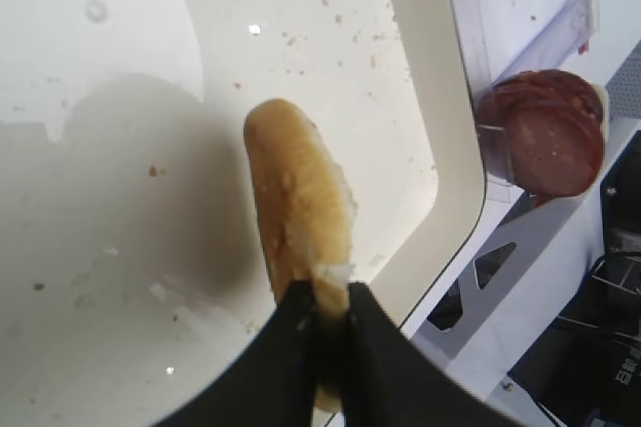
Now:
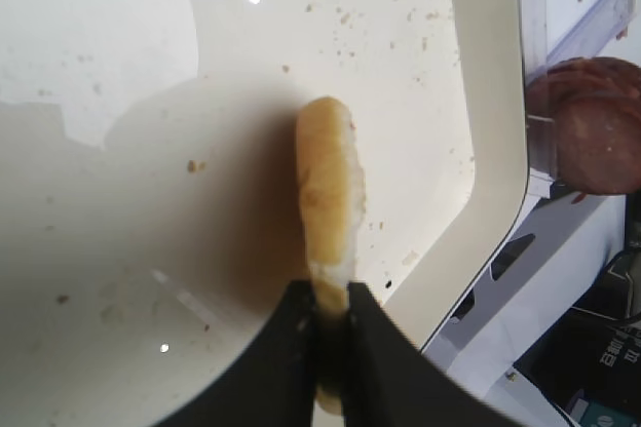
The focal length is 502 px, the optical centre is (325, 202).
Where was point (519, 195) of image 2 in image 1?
[479, 199]
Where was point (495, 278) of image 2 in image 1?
[481, 287]
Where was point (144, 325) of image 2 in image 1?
[114, 315]
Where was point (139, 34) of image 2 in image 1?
[100, 58]
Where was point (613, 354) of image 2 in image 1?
[629, 372]
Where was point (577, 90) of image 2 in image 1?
[522, 100]
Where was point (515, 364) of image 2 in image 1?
[509, 374]
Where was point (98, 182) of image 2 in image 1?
[67, 185]
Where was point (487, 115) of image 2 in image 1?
[441, 125]
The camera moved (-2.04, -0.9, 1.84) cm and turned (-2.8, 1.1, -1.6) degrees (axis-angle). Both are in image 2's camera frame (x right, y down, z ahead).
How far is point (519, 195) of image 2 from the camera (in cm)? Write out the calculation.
In image 1: (479, 199)
Lens distortion: small
Without the rotation = (479, 199) rotated by (2.8, -1.1, 1.6) degrees = (469, 179)
Disparity in x = 469 - 519 = -50 px
Pixels from centre = 469 - 325 = 144 px
Depth = (focal length · move right - pixels from centre · move ahead) / disparity = (502 · (-2.04) - 144 · 1.84) / (-50) = (-1024.08 - 264.96) / (-50) = -1289.04 / (-50) = 25.8 cm
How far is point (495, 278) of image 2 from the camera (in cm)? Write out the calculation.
In image 1: (481, 287)
Lens distortion: small
Without the rotation = (481, 287) rotated by (2.8, -1.1, 1.6) degrees = (467, 266)
Disparity in x = 467 - 495 = -28 px
Pixels from centre = 467 - 325 = 142 px
Depth = (focal length · move right - pixels from centre · move ahead) / disparity = (502 · (-2.04) - 142 · 1.84) / (-28) = (-1024.08 - 261.28) / (-28) = -1285.36 / (-28) = 45.9 cm
